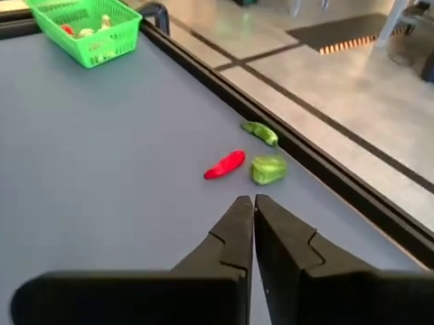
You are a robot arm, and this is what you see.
Tell me how far into the scene the red chili seen at x=225, y=166 sits, measured from the camera. (in cm) Number only. -> 31
The surface at x=10, y=211 and the surface at x=242, y=230: distance in cm? Number only. -> 26
Which would the camera see as farther away: the surface at x=101, y=232 or the surface at x=242, y=230? -> surface at x=101, y=232
Out of the surface at x=10, y=211 and the surface at x=294, y=40, which one is the farther away? -> surface at x=294, y=40
